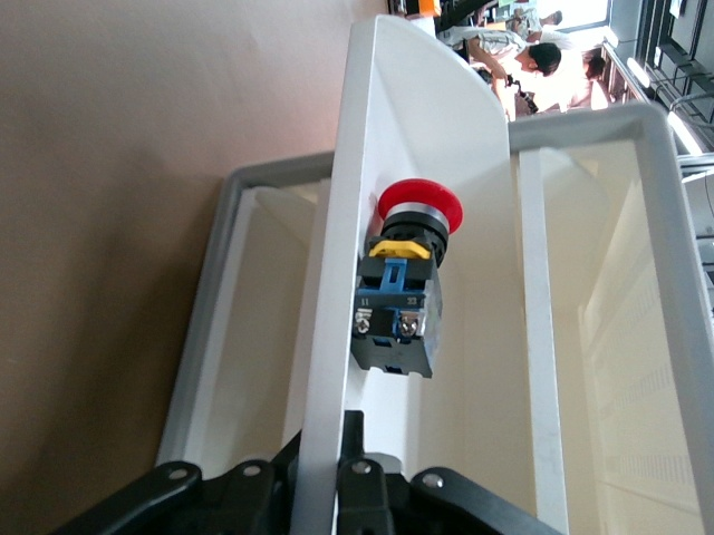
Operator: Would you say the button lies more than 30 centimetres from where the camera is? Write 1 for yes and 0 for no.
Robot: 0
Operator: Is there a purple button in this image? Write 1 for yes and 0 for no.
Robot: 0
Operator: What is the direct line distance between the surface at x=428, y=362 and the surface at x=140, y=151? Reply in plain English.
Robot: Looks like 20.6 centimetres.
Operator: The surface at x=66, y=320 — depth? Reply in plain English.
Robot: 20.8 centimetres or so.
